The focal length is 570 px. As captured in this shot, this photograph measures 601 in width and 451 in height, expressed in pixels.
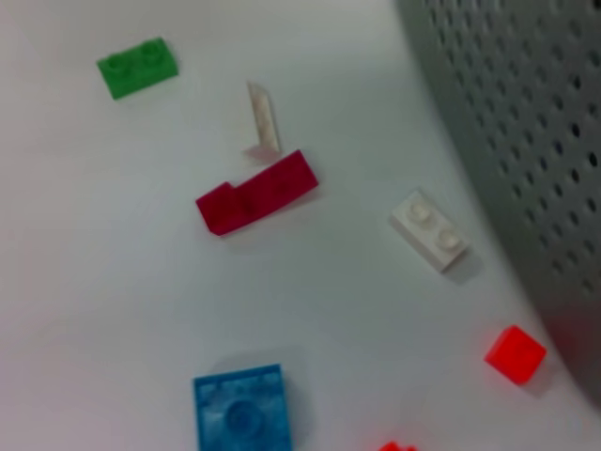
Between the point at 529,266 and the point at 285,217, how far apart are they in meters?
0.097

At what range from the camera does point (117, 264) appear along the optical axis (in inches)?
8.86

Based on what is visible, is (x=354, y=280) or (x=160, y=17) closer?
(x=354, y=280)

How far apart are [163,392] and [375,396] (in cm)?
7.7

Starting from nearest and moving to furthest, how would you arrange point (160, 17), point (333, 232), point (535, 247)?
point (535, 247) → point (333, 232) → point (160, 17)

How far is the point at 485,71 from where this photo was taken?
20.4cm

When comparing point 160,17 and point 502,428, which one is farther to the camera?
point 160,17

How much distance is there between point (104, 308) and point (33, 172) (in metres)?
0.068

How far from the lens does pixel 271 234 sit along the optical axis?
234 millimetres

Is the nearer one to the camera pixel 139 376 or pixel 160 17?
pixel 139 376

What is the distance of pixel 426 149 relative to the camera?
0.254 metres

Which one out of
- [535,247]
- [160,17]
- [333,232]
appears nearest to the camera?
[535,247]

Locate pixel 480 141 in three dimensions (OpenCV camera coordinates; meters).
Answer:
(0.067, -0.034, 0.220)

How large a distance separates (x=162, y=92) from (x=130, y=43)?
31 millimetres

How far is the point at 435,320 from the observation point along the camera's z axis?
8.86 inches

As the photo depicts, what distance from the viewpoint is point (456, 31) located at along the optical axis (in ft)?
0.710

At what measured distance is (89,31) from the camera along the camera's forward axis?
268mm

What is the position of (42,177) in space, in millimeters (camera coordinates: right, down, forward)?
(-109, -22, 238)

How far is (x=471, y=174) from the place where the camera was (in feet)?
0.773

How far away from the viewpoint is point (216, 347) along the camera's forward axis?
21.5 centimetres

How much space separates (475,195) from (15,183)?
0.625 feet

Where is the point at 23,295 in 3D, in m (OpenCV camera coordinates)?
(-0.107, 0.025, 0.219)

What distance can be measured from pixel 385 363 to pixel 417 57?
13.6cm
